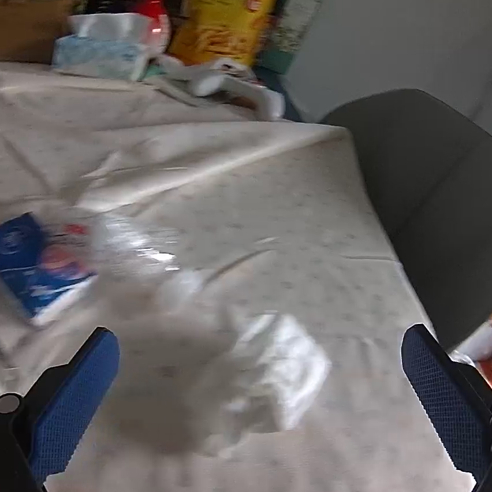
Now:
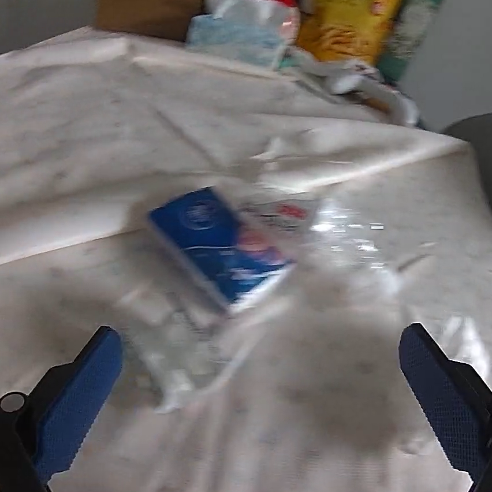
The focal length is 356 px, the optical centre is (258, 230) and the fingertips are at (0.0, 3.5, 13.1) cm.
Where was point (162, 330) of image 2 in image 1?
out of view
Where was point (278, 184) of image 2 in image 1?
[97, 200]
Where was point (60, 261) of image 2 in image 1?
out of view
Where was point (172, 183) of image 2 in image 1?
[5, 211]
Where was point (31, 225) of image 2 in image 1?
out of view
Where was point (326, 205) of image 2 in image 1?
[112, 219]
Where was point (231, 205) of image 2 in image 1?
[43, 227]
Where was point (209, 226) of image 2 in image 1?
[18, 249]
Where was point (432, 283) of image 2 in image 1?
[265, 279]
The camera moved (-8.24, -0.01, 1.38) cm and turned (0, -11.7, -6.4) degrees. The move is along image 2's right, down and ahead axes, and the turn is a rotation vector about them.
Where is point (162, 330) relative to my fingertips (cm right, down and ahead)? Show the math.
Match in image 1: out of view, so can't triangulate
Depth ≈ 16.7 cm
Right of the camera ≈ -4.7 cm
Down from the camera ≈ 4.9 cm
From the fingertips = (right, down, depth) - fingertips = (-4.7, 4.9, 16.7) - (0.0, 3.5, 13.1) = (-4.7, 1.4, 3.6) cm
Would the fingertips close on that exact spot? no
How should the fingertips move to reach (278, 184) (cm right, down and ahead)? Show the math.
Match in image 1: (97, 200)
Lens distortion: too large to triangulate
Depth ≈ 27.5 cm
Right of the camera = (x - centre x) × depth / focal length = (278 - 258) × 27.5 / 356 = 1.5 cm
Down from the camera = (y - centre y) × depth / focal length = (184 - 230) × 27.5 / 356 = -3.6 cm
From the fingertips = (right, down, depth) - fingertips = (1.5, -3.6, 27.5) - (0.0, 3.5, 13.1) = (1.5, -7.1, 14.4) cm
Would the fingertips close on that exact spot? no
